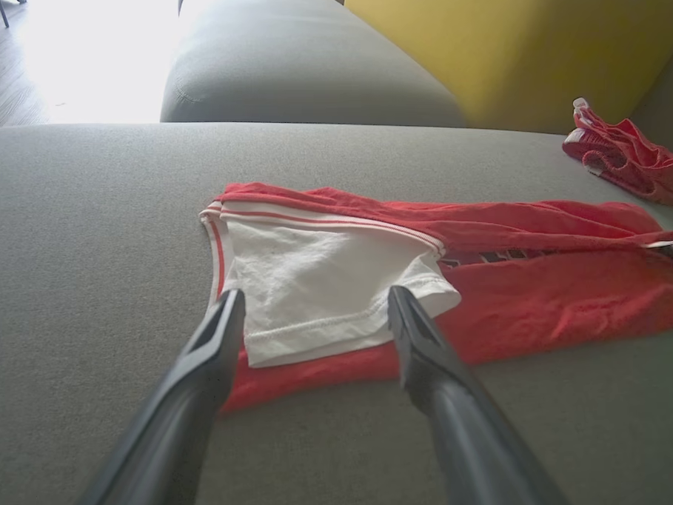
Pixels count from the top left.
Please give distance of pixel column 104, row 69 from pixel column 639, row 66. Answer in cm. 178.5 centimeters.
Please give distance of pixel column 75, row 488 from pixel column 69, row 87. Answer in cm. 164.4 centimeters.
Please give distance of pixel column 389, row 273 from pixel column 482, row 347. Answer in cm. 7.3 centimeters.
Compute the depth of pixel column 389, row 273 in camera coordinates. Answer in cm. 24.0 centimeters.
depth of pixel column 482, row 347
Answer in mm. 226 millimeters.
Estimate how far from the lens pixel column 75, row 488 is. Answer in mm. 152 millimeters.
